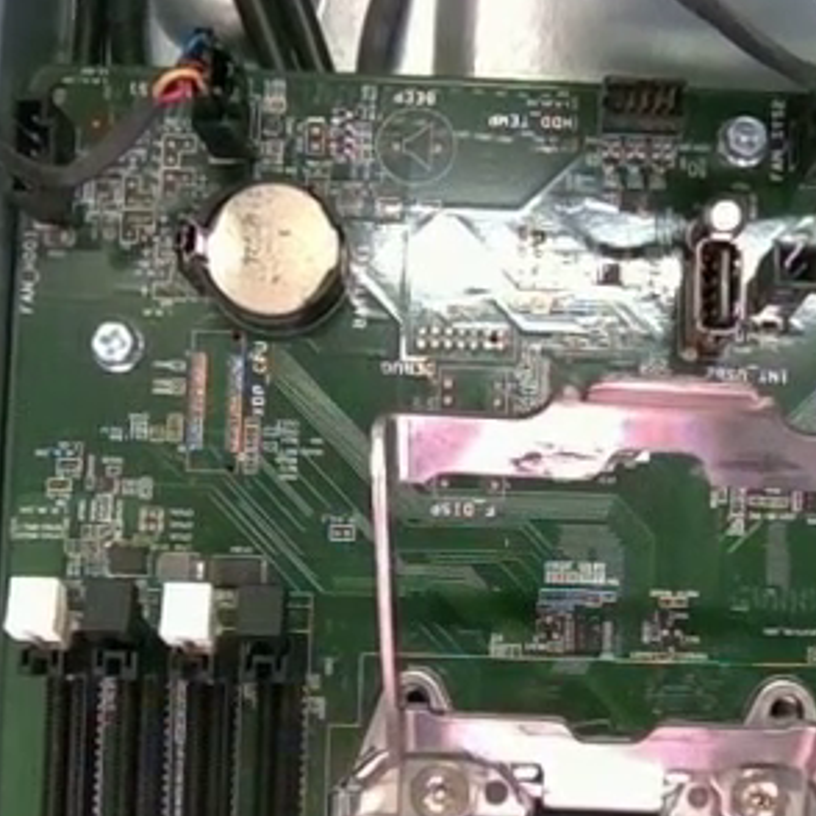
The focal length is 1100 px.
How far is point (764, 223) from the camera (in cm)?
17.1
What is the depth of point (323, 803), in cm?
16.2
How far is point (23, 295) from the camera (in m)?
0.166
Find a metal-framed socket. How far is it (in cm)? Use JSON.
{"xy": [406, 786], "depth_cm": 15.8}
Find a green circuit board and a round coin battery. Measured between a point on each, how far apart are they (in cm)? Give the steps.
Green circuit board: at (570, 525), depth ≈ 16.8 cm
Round coin battery: at (270, 256), depth ≈ 16.2 cm
Gap in the image plane ≈ 5.9 cm
Depth gap = 16.8 − 16.2 = 0.6 cm
Total distance = √(gap in the image plane² + depth gap²) = √(5.9² + 0.6²) = 5.9 cm
